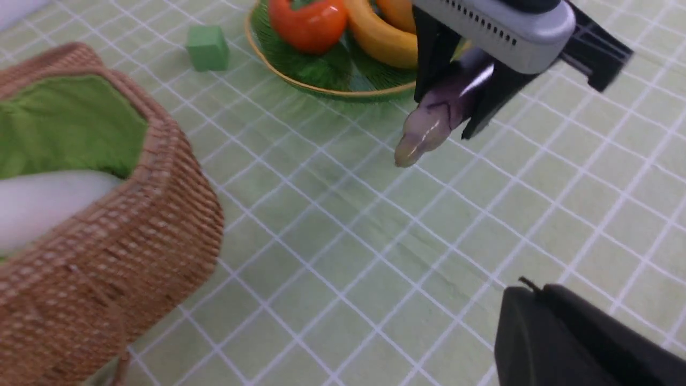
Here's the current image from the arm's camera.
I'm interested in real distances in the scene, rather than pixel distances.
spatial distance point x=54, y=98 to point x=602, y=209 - 45.1 cm
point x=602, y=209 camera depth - 42.4 cm
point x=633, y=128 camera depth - 45.7 cm
